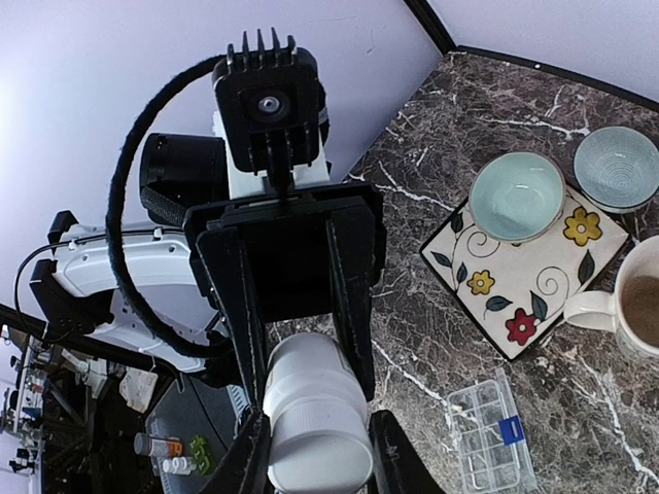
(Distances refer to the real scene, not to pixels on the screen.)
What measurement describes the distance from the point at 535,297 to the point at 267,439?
0.378 metres

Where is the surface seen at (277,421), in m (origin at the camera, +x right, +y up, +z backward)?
(-0.011, -0.046, -0.085)

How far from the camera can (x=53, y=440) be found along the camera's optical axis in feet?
7.694

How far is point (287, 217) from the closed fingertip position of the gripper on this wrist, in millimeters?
91

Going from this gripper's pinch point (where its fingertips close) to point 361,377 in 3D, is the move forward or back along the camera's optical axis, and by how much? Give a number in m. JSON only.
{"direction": "forward", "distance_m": 0.029}

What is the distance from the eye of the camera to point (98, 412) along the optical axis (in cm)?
237.4

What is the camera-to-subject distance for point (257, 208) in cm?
16.3

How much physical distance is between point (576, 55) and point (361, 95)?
414 mm

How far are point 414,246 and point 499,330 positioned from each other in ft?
0.624

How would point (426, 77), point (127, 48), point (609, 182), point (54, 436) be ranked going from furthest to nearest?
point (54, 436), point (426, 77), point (127, 48), point (609, 182)

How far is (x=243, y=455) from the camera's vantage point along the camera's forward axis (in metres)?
0.069

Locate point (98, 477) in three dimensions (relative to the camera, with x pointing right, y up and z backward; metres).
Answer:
(-1.969, -2.037, -2.244)

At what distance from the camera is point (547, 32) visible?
1.323ft

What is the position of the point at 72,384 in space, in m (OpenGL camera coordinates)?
(-2.653, -1.465, -2.948)

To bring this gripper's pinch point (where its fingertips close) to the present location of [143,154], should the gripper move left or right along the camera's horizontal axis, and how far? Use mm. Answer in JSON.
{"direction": "left", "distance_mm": 121}

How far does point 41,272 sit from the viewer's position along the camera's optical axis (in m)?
0.272

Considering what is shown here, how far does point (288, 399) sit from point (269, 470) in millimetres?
21

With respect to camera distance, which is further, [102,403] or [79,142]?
[102,403]

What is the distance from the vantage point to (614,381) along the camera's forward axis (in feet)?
0.856

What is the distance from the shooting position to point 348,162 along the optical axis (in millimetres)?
730

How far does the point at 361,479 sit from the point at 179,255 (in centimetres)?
25.3

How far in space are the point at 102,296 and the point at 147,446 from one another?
474 millimetres

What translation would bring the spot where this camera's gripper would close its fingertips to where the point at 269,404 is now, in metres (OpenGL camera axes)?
(-0.015, 0.005, -0.003)

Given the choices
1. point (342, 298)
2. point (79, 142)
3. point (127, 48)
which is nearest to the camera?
point (342, 298)

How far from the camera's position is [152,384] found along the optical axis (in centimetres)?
87.7

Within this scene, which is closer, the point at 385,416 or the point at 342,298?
the point at 385,416

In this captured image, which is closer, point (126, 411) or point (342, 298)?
point (342, 298)
